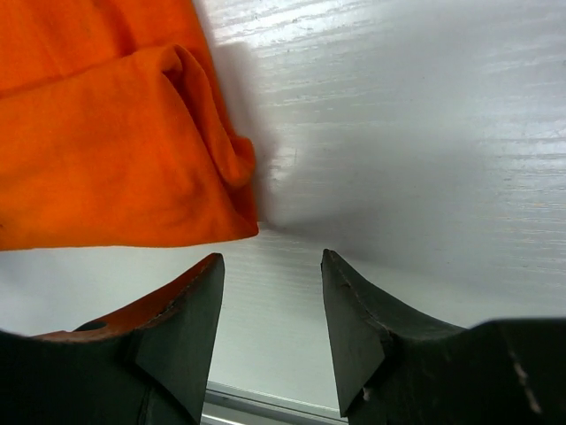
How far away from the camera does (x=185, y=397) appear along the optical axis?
0.09 meters

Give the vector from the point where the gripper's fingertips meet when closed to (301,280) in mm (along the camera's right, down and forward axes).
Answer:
(13, 13, 25)

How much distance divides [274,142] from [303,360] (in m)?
0.13

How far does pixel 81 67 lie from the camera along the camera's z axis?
15.4 cm

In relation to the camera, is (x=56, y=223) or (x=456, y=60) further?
(x=56, y=223)

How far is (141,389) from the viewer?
0.07 metres

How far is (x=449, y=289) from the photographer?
14.8 cm

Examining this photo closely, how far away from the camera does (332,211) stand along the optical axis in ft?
0.50

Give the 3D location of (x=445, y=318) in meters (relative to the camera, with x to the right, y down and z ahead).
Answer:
(0.072, 0.046, 0.155)

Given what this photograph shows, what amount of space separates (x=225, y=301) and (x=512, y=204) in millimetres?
148

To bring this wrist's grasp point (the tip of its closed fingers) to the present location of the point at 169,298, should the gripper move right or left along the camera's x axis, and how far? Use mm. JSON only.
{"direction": "left", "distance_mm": 26}

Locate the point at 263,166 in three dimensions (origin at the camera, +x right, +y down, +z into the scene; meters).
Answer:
(-0.009, -0.021, 0.153)

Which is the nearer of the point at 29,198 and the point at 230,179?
the point at 230,179

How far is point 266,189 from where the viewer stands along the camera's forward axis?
6.21 inches

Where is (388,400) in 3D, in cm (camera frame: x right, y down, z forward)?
(1.9, 3.3, 6.2)

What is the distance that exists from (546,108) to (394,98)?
0.05 m

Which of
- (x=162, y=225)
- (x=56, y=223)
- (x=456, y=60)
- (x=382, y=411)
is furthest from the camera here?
(x=56, y=223)

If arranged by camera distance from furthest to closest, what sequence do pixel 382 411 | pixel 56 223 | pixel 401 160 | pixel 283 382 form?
pixel 283 382 → pixel 56 223 → pixel 401 160 → pixel 382 411

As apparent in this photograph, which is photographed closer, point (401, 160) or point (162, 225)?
point (401, 160)

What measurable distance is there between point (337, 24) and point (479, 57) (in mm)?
47

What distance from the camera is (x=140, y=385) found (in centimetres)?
6.4

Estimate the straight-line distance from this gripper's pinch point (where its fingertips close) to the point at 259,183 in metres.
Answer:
0.04

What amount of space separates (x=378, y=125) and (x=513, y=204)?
0.06 metres

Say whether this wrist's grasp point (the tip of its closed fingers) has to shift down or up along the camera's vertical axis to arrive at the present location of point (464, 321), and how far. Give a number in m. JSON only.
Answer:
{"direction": "down", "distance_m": 0.028}

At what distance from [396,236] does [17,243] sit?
0.23 m

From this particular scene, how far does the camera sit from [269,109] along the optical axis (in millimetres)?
141

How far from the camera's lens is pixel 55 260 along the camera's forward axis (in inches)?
9.55
